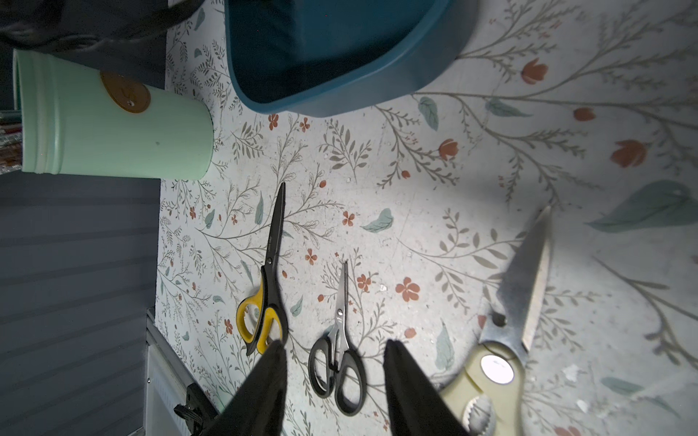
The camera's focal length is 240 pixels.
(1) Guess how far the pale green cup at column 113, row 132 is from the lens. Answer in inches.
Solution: Around 9.6 in
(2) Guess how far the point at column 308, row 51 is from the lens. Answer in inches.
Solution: Around 8.4 in
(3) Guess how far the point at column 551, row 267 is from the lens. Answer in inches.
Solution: Around 5.1 in
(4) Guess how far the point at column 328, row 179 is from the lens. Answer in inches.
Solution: Around 8.4 in
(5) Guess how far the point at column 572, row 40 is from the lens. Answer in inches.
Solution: Around 4.8 in
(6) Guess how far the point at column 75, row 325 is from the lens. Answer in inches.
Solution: Around 16.9 in
